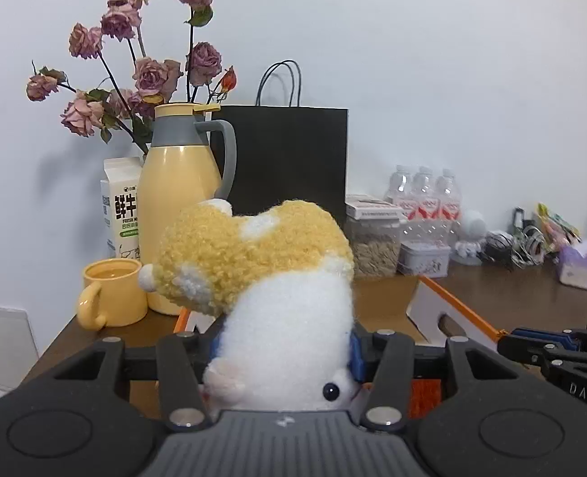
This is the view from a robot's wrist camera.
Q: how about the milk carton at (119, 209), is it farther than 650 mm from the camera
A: no
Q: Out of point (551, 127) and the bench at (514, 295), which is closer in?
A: the bench at (514, 295)
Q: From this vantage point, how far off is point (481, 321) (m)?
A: roughly 0.326 m
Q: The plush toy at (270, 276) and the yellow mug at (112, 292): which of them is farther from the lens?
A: the yellow mug
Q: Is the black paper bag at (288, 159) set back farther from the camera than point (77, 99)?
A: yes
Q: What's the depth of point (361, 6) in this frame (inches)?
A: roughly 25.0 in
